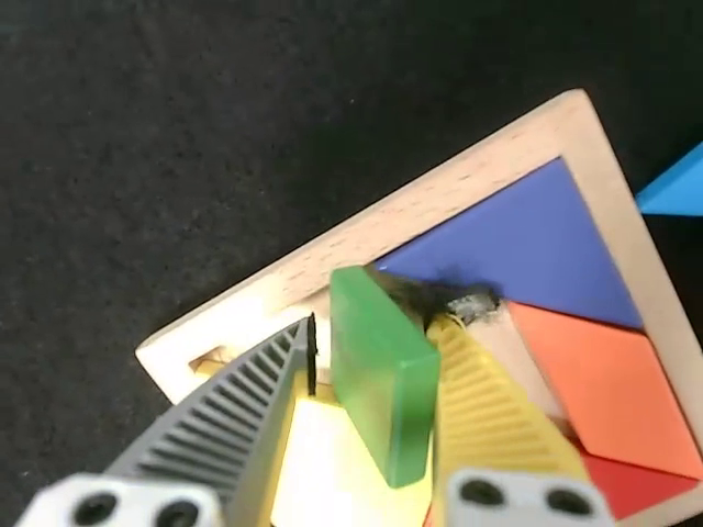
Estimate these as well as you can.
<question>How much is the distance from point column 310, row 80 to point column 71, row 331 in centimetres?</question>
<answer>about 8.7 cm</answer>
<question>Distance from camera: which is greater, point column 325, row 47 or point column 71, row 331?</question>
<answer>point column 71, row 331</answer>
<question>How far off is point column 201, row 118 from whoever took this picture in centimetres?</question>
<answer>about 11.1 cm</answer>
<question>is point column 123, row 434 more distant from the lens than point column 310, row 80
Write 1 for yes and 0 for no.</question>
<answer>1</answer>
